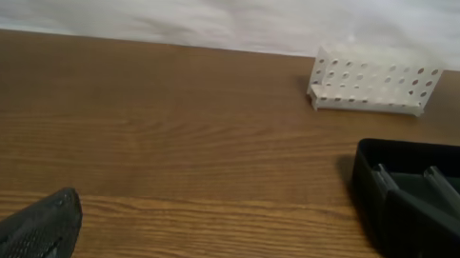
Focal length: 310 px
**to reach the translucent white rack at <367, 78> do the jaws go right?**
yep

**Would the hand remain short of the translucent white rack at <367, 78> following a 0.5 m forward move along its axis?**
nope

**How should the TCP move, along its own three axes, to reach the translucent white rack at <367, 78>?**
right by 0.194 m, then down by 0.107 m, then forward by 0.355 m

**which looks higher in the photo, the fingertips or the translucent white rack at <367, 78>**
the translucent white rack at <367, 78>

